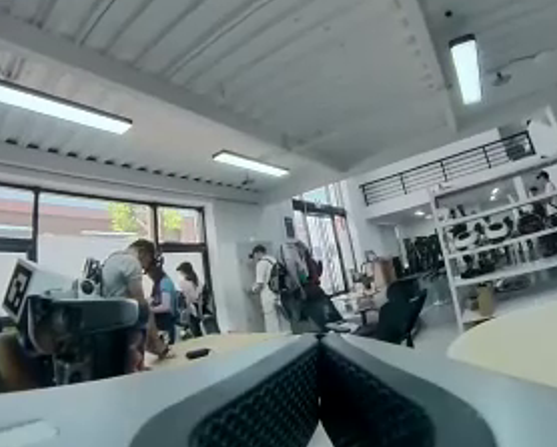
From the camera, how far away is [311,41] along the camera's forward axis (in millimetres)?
2047

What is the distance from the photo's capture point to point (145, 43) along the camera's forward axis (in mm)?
1842

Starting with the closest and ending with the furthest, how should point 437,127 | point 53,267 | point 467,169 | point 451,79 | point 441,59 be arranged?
point 441,59 → point 451,79 → point 53,267 → point 437,127 → point 467,169

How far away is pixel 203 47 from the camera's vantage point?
1.98 m

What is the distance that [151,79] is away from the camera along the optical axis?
7.160 ft

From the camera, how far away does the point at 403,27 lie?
6.313 feet

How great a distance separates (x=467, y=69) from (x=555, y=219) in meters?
2.36

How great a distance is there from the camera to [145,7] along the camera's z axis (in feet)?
5.06

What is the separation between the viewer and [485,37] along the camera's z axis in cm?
202.9

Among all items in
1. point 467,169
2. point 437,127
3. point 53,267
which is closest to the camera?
point 53,267

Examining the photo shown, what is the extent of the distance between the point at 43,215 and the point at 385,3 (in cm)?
433.7

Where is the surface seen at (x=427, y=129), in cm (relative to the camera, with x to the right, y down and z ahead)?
(217.3, -136.3, 392.7)

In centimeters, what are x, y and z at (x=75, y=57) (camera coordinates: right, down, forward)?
(-141.7, -107.1, 170.3)

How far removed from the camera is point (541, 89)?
2.98 metres

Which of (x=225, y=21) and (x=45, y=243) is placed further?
(x=45, y=243)

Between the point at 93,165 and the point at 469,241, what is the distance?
484.6 centimetres

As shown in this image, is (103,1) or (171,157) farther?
(171,157)

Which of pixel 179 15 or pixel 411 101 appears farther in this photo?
pixel 411 101

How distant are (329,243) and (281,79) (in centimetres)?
394.5

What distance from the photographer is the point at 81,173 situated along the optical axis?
3.39 m

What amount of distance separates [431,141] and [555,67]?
201.2cm

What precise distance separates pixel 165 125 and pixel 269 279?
2.46m

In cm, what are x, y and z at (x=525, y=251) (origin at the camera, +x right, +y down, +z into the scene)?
(372.8, 52.9, 371.6)
